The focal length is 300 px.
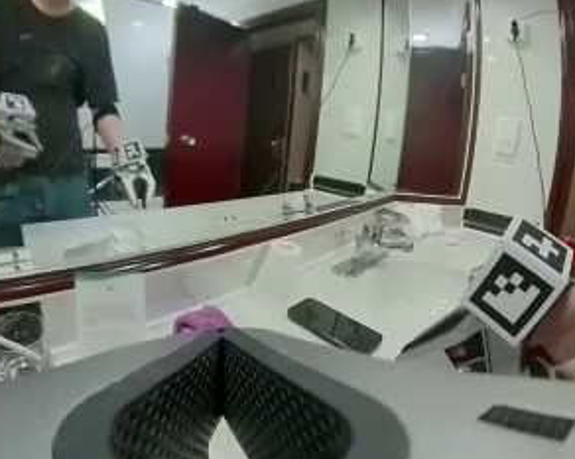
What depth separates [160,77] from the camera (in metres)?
1.951

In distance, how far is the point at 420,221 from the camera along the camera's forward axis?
114.9cm

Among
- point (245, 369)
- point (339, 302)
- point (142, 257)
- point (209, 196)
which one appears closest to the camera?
point (245, 369)

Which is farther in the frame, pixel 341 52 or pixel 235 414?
pixel 341 52

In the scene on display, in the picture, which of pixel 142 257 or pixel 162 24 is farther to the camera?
pixel 162 24

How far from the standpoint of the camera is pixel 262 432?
9.2 centimetres

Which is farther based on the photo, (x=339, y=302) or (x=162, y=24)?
(x=162, y=24)

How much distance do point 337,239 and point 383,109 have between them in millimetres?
887

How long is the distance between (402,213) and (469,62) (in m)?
0.740

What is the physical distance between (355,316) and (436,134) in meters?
1.038

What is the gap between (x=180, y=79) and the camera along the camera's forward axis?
1505 mm

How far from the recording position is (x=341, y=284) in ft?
2.390

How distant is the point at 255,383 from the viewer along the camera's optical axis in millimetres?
95

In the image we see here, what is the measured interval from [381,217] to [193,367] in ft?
3.399

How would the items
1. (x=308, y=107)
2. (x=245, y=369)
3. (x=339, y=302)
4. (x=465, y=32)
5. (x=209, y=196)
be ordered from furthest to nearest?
1. (x=209, y=196)
2. (x=308, y=107)
3. (x=465, y=32)
4. (x=339, y=302)
5. (x=245, y=369)

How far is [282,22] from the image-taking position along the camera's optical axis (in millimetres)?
1648

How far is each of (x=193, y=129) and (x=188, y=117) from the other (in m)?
0.088

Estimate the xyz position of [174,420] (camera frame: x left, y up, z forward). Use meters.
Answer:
(0.031, -0.060, 0.081)

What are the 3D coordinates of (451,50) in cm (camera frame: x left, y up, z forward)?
(-77.2, 75.1, 114.8)

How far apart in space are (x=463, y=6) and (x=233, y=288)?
1482mm

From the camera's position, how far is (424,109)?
1262mm

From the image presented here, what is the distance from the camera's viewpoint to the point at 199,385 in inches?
3.73

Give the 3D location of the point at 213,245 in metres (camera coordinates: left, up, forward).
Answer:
(0.133, -0.031, 0.536)
